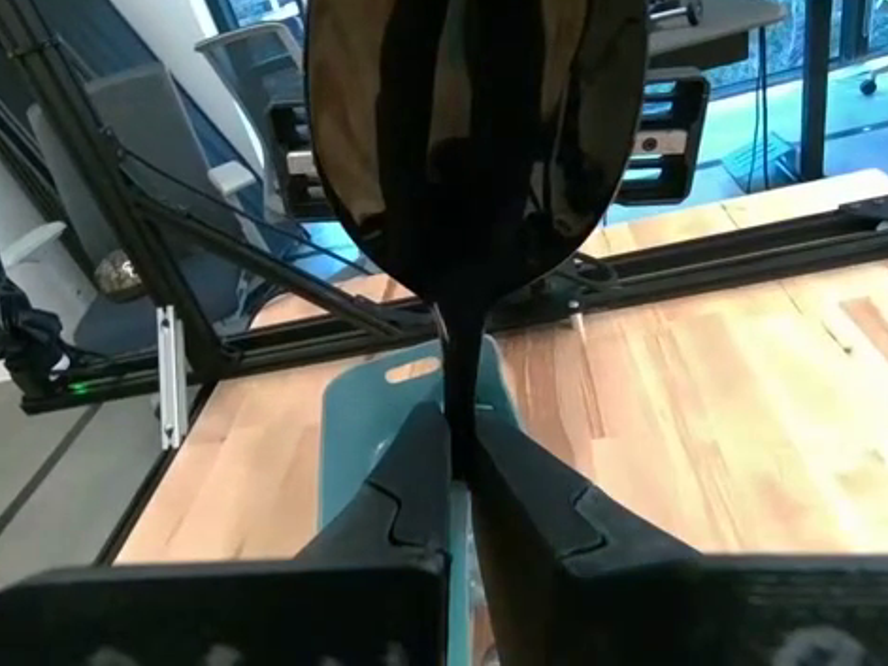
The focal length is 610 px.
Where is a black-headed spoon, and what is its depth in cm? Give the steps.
Position in the image: (479, 117)
Endpoints: (332, 208), (606, 208)
Size in the image = 606 - 332 = 274 px
Physical size ≈ 4.1 cm
Distance = focal length × physical size / size in the image = 610 × 4.1 / 274 = 9.1 cm
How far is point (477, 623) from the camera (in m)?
0.375
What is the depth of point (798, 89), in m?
2.683
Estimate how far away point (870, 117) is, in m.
2.683
